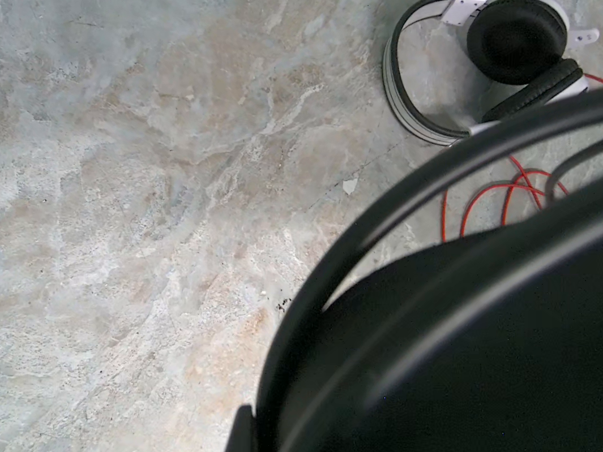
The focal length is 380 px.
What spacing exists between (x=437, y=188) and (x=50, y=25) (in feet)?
1.382

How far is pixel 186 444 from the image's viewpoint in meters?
0.330

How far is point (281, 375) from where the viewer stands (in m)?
0.083

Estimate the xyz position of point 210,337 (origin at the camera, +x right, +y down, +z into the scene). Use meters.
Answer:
(-0.085, 0.096, 0.350)

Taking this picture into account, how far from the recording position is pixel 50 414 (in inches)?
11.79

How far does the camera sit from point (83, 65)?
347 millimetres

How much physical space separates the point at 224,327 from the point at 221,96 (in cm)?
21.9

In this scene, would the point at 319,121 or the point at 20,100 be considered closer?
the point at 20,100

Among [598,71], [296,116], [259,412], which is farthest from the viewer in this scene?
[598,71]

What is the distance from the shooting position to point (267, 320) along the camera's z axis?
1.211 ft

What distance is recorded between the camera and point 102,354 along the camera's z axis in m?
0.318

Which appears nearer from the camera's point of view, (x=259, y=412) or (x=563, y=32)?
(x=259, y=412)

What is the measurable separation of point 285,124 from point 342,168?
7.7 centimetres

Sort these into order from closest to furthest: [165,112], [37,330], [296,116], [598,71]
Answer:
1. [37,330]
2. [165,112]
3. [296,116]
4. [598,71]

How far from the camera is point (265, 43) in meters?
0.414

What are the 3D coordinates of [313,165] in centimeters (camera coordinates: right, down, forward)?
(1.0, -6.1, 41.0)

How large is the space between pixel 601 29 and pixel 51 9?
2.393 feet

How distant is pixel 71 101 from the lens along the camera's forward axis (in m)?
0.339

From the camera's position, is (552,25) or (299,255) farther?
(552,25)

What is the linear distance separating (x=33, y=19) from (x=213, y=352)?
1.137 feet

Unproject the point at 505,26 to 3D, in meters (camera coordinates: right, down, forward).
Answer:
(0.225, -0.208, 0.441)

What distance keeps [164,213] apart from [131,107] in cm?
10.5

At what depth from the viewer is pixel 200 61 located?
0.386 metres
